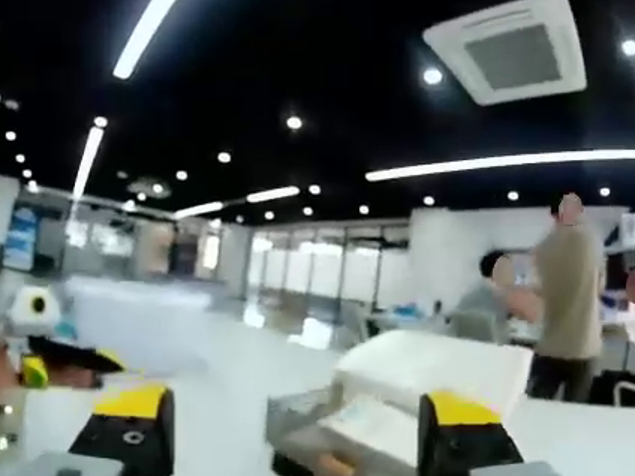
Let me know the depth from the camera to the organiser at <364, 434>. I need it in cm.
23 centimeters.
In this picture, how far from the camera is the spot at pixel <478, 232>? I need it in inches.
181 inches.
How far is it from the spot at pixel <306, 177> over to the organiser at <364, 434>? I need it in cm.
471 centimeters.
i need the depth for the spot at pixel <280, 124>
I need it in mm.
3331 millimeters.
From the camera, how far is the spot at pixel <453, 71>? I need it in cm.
171 centimeters.
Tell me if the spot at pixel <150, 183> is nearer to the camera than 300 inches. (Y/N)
Y.
